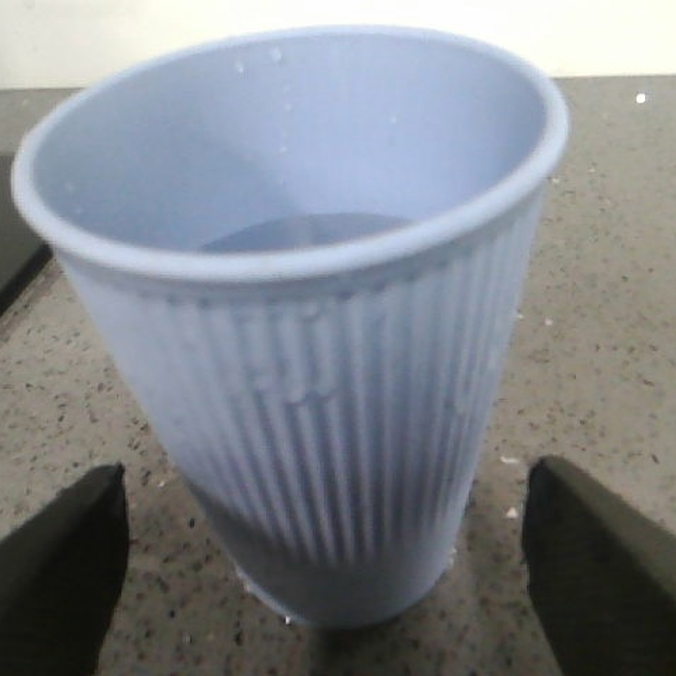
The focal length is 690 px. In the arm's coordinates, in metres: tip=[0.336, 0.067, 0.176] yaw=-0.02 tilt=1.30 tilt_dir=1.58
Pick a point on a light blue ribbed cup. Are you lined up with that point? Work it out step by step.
Light blue ribbed cup: pixel (307, 355)
Where the gripper would land if lowered straight down: (337, 510)
Offset right in the picture: about 0.002 m
Offset up in the picture: about -0.008 m (measured parallel to the ground, though from here the point appears above the landing spot)
Picture right, in the arm's axes = (cos(yaw), sin(yaw)) = (cos(-0.02), sin(-0.02)) = (1.000, -0.020)
Picture up, in the arm's axes = (-sin(yaw), cos(yaw)) = (0.020, 1.000)
Move = offset right * picture right + offset up * picture up = 0.002 * (1.000, -0.020) + (-0.008) * (0.020, 1.000) = (0.002, -0.008) m
Target = tip + move = (0.336, 0.067) + (0.002, -0.008) = (0.338, 0.059) m
Length of the move = sqrt(0.002^2 + (-0.008)^2) = 0.008 m
Lined up (within 0.02 m)? 0.008 < 0.02, so yes
